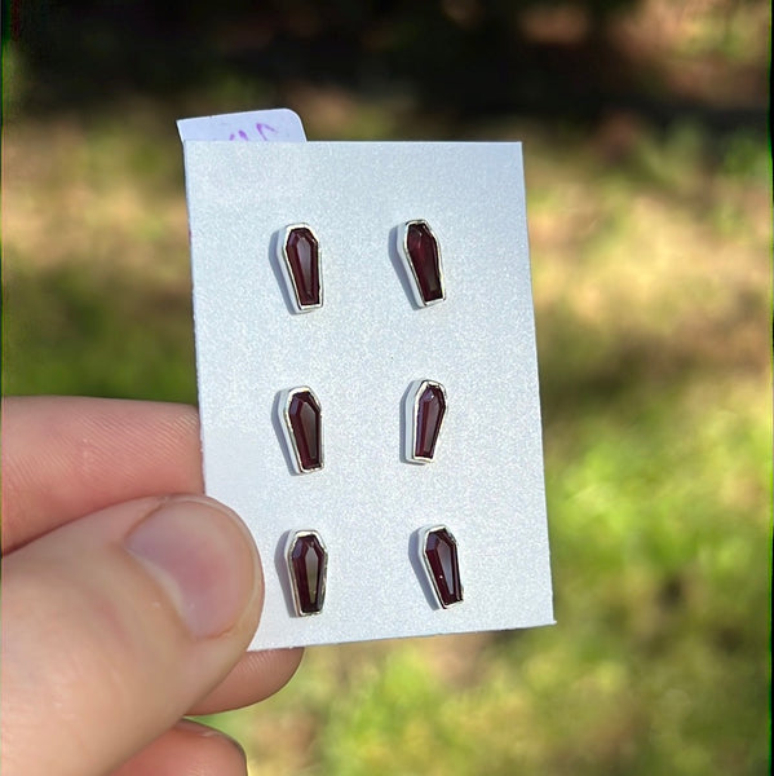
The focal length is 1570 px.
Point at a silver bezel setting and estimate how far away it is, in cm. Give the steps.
Pixel: (290, 273)
Edge pixels: (291, 224), (305, 312)
Span in pixels = sqrt((305 - 291)^2 + (312 - 224)^2) = 89 px
True span ≈ 1.1 cm
Distance = focal length * true span / span in pixels = 1570 * 1.1 / 89 = 19.4 cm
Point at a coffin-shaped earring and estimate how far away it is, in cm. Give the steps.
Pixel: (301, 267)
Edge pixels: (293, 224), (308, 312)
Span in pixels = sqrt((308 - 293)^2 + (312 - 224)^2) = 89 px
True span ≈ 1.1 cm
Distance = focal length * true span / span in pixels = 1570 * 1.1 / 89 = 19.4 cm
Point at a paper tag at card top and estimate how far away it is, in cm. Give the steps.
Pixel: (246, 127)
Edge pixels: (177, 128), (303, 126)
Span in pixels = sqrt((303 - 177)^2 + (128 - 126)^2) = 126 px
True span ≈ 1.7 cm
Distance = focal length * true span / span in pixels = 1570 * 1.7 / 126 = 21.2 cm
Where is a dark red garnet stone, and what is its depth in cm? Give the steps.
Pixel: (425, 260)
Edge pixels: (416, 221), (433, 300)
Span in pixels = sqrt((433 - 416)^2 + (300 - 221)^2) = 81 px
True span ≈ 1.0 cm
Distance = focal length * true span / span in pixels = 1570 * 1.0 / 81 = 19.4 cm
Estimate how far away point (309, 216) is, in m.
0.202
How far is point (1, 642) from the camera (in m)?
0.175
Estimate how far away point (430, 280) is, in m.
0.203
